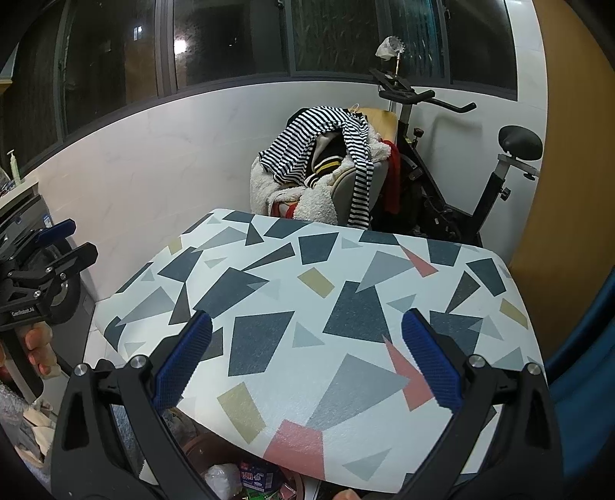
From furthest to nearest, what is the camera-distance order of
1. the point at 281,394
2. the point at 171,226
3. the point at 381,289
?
the point at 171,226 → the point at 381,289 → the point at 281,394

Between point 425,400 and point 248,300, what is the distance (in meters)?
0.368

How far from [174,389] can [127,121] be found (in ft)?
4.254

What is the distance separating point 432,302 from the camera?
16.14 inches

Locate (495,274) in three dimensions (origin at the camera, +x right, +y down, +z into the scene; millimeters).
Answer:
(462, 67, 447)

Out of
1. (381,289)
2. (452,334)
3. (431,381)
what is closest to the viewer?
(431,381)

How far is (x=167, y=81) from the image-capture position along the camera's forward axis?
2.911 feet

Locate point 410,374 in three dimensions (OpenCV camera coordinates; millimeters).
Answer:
(153, 192, 294)

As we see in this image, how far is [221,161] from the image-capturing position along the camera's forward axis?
113.4 centimetres

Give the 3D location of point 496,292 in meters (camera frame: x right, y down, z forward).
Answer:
(0.420, 0.102, 0.398)

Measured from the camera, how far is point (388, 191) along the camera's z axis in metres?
0.985

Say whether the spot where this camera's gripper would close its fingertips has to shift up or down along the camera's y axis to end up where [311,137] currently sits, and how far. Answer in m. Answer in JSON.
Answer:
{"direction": "up", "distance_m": 0.465}

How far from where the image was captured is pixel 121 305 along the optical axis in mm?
439

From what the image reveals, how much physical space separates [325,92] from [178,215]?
109.4 centimetres

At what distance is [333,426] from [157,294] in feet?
1.553

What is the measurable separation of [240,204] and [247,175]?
17.1 centimetres

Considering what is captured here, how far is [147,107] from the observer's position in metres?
0.825

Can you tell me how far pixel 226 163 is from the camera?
115.1cm

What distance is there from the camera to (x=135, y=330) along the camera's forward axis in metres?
0.379

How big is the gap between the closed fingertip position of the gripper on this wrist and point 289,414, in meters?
0.236

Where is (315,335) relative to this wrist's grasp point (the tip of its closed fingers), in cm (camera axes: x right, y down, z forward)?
(1.2, 11.4, 25.0)

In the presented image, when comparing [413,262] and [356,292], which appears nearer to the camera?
[356,292]

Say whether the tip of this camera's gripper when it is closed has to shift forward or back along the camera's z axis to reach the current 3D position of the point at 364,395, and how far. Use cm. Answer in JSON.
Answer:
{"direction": "forward", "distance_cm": 15.0}

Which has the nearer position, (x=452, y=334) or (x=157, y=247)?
(x=452, y=334)

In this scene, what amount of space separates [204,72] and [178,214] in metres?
0.839

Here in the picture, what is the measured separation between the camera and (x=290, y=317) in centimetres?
41.6

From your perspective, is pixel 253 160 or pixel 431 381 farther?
pixel 253 160
